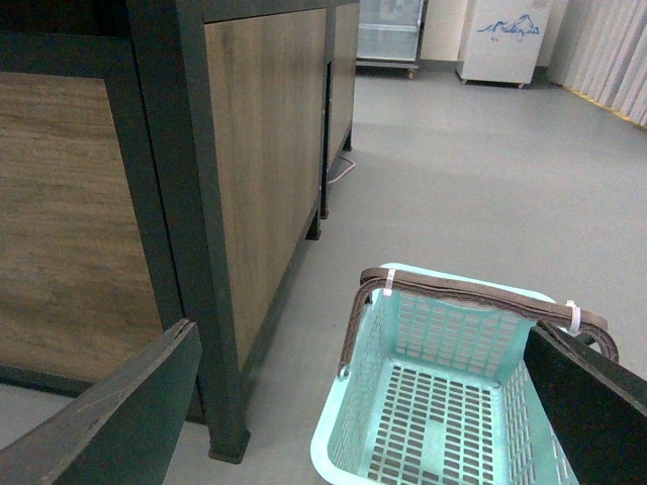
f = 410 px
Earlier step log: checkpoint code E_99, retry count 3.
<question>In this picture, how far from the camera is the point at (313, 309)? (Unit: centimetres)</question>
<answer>89.7 cm</answer>
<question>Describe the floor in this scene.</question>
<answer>A plain, smooth grey floor</answer>
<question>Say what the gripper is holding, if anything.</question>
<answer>Nothing</answer>
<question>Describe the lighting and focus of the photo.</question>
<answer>Evenly lit and mostly sharp</answer>
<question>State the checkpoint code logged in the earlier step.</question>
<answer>The checkpoint code logged was E_99.</answer>
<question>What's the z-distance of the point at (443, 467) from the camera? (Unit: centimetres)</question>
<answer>57.9 cm</answer>
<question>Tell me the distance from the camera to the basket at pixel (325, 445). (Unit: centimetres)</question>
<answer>40.6 cm</answer>
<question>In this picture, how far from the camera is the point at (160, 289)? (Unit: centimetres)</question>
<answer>44.4 cm</answer>
